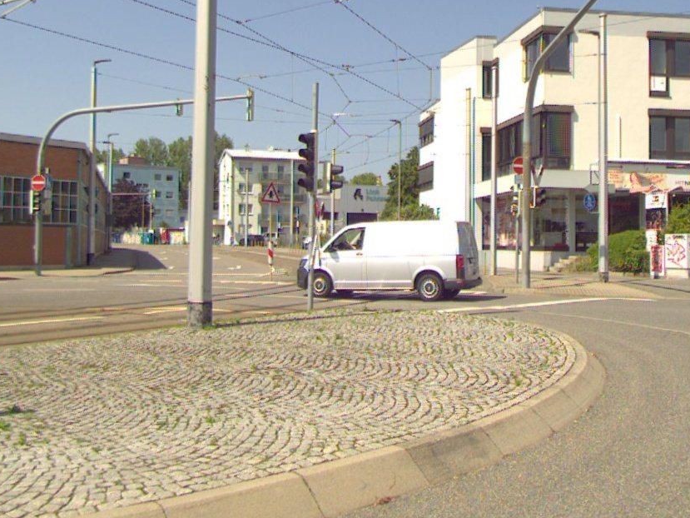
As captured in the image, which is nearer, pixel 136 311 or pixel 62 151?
pixel 136 311

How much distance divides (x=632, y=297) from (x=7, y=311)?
1375 centimetres

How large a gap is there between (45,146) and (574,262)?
24164 millimetres

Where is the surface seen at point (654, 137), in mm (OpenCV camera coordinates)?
(16672, -6251, 43564)

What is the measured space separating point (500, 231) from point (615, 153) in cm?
771

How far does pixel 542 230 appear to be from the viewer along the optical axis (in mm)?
40773

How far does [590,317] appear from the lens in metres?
13.7

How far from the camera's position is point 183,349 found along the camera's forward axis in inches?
361

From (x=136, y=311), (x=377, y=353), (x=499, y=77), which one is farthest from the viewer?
(x=499, y=77)

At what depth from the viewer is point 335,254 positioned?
21214mm

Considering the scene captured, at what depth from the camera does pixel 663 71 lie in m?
37.3

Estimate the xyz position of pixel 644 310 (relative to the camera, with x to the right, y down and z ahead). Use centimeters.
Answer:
(589, 95, 1613)

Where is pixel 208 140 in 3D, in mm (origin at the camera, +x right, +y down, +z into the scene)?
(-2021, -1701, 12133)

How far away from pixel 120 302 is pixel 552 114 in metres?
24.0

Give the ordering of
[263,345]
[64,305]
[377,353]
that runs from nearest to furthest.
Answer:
[377,353] → [263,345] → [64,305]

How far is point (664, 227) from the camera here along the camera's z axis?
92.4ft

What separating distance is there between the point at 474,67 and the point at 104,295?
28.9 metres

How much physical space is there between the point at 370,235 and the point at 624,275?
406 inches

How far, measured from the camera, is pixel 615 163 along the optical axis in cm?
3441

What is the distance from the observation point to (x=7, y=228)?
34.3 metres

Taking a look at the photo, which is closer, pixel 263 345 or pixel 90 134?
pixel 263 345

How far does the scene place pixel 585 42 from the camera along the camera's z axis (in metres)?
36.7

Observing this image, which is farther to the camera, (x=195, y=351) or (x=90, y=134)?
(x=90, y=134)
